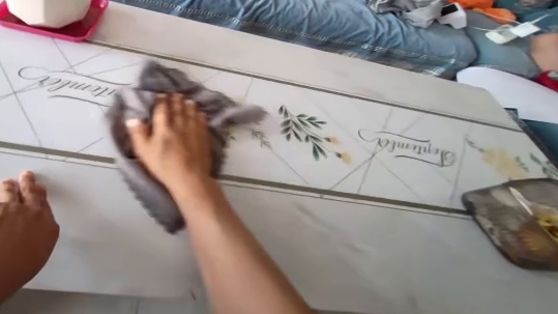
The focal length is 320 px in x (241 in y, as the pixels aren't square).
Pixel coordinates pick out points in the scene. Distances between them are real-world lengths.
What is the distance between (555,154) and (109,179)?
52.40 inches

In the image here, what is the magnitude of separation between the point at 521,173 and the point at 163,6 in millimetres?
989

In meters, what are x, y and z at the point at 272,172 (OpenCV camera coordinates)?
(-0.011, 0.029, 0.537)

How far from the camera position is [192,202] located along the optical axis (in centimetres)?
39.1

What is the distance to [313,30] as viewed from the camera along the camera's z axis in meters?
1.04

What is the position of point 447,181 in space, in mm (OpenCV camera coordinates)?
(287, 40, 756)

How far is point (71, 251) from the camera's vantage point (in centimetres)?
34.6

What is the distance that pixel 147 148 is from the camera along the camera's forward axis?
1.349ft

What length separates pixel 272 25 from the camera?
38.13 inches

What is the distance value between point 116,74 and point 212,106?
17.3 centimetres

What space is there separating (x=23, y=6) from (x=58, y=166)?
32.2cm

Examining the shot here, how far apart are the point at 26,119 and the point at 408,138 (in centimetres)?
69.4

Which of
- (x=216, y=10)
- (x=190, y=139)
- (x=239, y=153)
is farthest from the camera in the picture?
(x=216, y=10)

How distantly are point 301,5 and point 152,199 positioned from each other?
36.10 inches

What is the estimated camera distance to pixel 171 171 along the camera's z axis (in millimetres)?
403

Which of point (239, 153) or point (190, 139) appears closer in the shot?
point (190, 139)

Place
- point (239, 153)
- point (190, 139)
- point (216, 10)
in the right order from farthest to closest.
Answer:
point (216, 10), point (239, 153), point (190, 139)

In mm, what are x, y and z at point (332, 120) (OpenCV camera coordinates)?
(100, -91, 673)

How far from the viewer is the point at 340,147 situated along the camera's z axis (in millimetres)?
646

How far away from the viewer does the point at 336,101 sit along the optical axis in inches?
27.86

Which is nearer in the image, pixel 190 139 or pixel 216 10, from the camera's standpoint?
pixel 190 139

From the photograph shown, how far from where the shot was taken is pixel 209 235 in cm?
38.4
